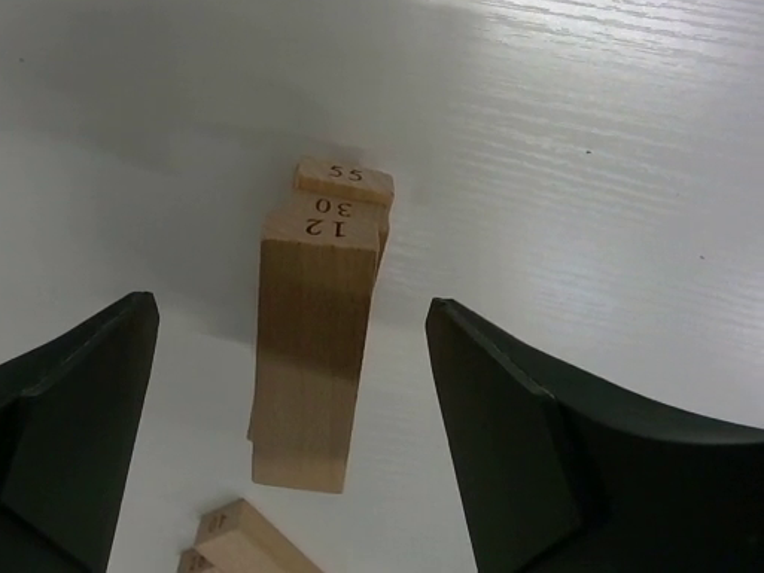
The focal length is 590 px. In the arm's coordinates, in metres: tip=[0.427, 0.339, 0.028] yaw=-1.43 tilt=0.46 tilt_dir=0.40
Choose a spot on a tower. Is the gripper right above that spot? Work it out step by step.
Tower: at (317, 335)
Going straight down, the gripper lands at: (287, 308)
Error right in the picture ≈ 0.008 m
Error up in the picture ≈ 0.003 m
Picture right, in the arm's axes = (cos(yaw), sin(yaw)) = (cos(-1.43), sin(-1.43)) = (0.140, -0.990)
Picture up, in the arm's axes = (-sin(yaw), cos(yaw)) = (0.990, 0.140)
Move = error right × picture right + error up × picture up = 0.008 × (0.140, -0.990) + 0.003 × (0.990, 0.140) = (0.004, -0.007) m
New position = tip + move = (0.427, 0.339) + (0.004, -0.007) = (0.431, 0.332) m
Length of the move = √(0.004² + (-0.007)²) = 0.008 m
Lined up (within 0.02 m)? 0.008 < 0.02, so yes
